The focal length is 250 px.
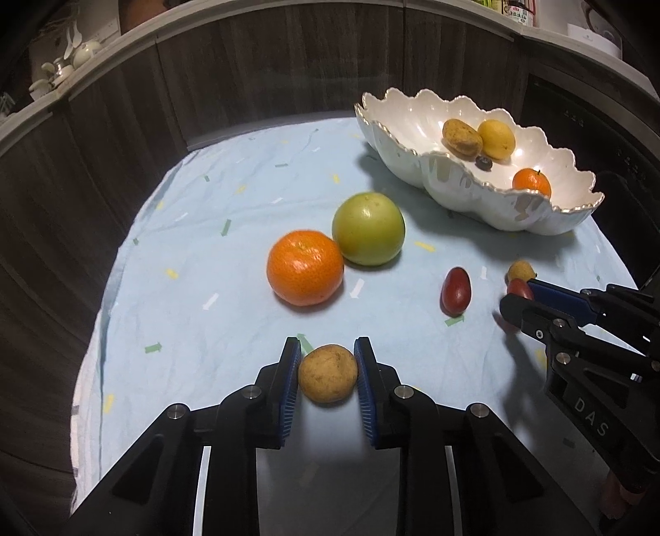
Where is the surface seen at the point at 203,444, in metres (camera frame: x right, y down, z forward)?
(-0.039, 0.052, 0.061)

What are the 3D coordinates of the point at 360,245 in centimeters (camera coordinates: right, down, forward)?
(2.0, -2.1, 14.7)

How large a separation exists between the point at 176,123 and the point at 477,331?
2.429 feet

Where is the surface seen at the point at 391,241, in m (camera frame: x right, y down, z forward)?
(0.039, -0.024, 0.148)

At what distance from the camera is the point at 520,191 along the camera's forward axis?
11.3cm

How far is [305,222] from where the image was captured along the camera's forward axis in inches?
7.69

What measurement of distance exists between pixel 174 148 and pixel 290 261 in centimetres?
66.7

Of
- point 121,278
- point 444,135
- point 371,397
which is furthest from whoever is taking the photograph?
point 444,135

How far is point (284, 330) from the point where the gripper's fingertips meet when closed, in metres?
0.027

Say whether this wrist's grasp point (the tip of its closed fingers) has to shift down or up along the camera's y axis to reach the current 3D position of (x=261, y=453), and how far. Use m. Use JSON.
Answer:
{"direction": "down", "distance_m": 0.049}

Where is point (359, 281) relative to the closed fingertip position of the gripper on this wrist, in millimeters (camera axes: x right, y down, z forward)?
(21, -34, 30)

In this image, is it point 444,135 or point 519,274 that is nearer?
point 519,274

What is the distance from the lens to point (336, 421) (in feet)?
0.359

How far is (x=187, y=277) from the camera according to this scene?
6.52 inches

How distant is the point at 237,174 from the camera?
253mm

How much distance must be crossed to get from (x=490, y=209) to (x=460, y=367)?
10.8 cm

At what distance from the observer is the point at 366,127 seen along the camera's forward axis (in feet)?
0.645

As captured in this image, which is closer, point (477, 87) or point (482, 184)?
point (482, 184)

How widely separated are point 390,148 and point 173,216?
8.22 inches

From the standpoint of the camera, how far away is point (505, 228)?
0.506 feet

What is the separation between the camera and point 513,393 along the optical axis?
0.346ft

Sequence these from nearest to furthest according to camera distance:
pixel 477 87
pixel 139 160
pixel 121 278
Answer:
1. pixel 121 278
2. pixel 477 87
3. pixel 139 160

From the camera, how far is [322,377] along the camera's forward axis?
0.319 ft

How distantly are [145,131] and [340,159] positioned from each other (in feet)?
1.995

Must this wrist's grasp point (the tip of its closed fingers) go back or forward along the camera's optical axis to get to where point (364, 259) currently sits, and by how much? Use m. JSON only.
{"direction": "forward", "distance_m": 0.024}

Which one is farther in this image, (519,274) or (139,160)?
(139,160)

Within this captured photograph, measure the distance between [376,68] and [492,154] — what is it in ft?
1.354
